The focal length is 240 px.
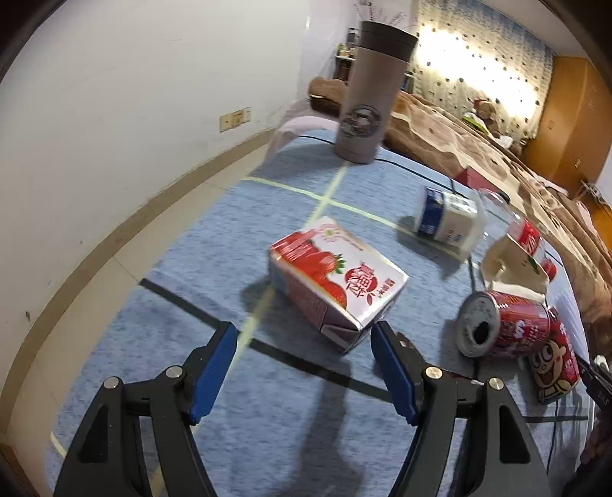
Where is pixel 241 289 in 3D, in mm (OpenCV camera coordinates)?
(-40, 17, 151)

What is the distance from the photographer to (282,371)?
0.400 ft

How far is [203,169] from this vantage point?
1.01 metres

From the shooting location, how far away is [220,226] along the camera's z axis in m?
0.18

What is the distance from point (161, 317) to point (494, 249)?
0.30 metres

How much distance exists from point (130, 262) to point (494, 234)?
1044mm

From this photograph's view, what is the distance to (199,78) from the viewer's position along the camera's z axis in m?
0.69

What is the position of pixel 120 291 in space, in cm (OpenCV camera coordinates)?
(-64.8, 9.7, 65.2)

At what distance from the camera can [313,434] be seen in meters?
0.10

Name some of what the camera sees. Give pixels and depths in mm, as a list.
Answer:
- red strawberry milk carton [337, 279]: 124 mm
- tall grey thermos [367, 96]: 220 mm

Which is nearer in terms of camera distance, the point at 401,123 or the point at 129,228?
the point at 401,123

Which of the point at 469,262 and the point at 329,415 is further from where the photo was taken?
the point at 469,262

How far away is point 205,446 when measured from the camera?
87 mm

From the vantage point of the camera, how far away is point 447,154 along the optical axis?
546 millimetres

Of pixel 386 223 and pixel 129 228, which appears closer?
pixel 386 223

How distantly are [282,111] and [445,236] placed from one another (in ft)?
5.11

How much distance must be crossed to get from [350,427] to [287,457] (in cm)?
3.8

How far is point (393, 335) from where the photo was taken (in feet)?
0.31
